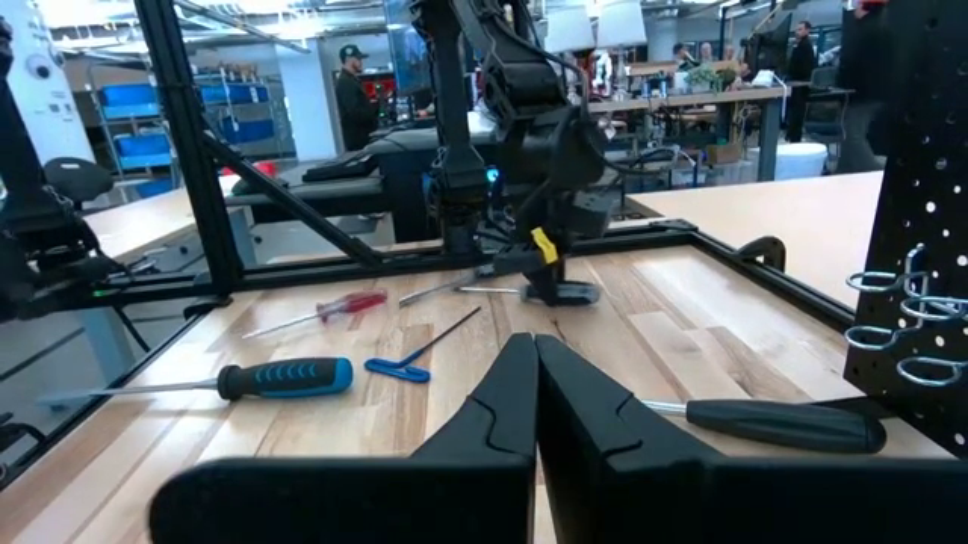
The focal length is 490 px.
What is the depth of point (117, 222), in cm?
219.2
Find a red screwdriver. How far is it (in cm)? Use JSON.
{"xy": [360, 301], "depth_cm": 66.3}
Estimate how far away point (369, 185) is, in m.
1.09
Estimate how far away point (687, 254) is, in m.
0.75
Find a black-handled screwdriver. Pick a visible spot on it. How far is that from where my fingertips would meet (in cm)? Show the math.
Where the fingertips would meet: pixel (538, 358), depth ~ 10.9 cm
Black-handled screwdriver: pixel (794, 425), depth ~ 32.3 cm
Forward = object depth - fingertip depth = 32.3 - 10.9 = 21.4 cm
Right of the fingertips ~ 19.1 cm
Down from the fingertips ~ 8.1 cm
Straight-line distance = sqrt(forward**2 + right**2 + down**2) = sqrt(21.4**2 + 19.1**2 + 8.1**2) = 29.8 cm
